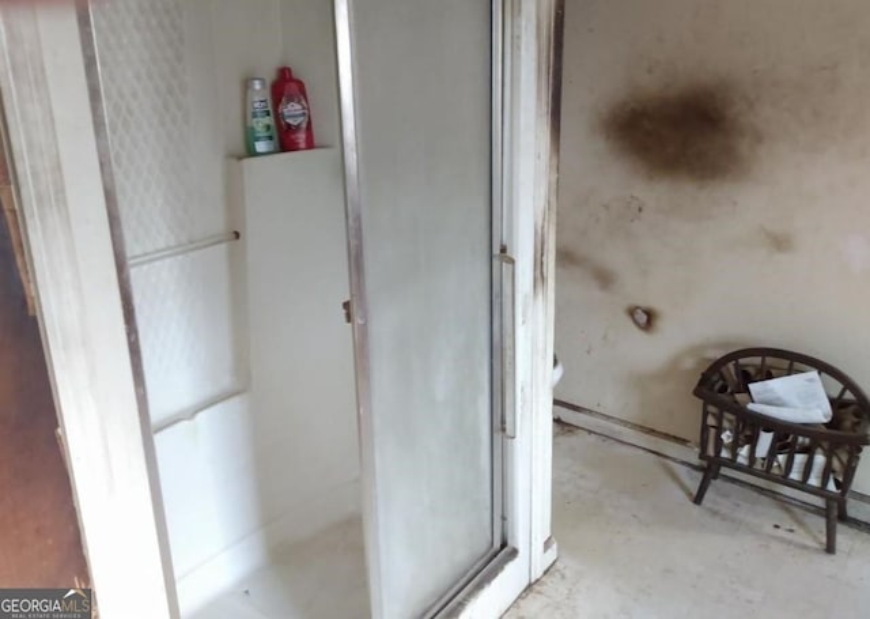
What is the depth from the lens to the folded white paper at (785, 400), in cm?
216.8
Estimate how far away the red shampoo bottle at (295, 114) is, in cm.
195.2
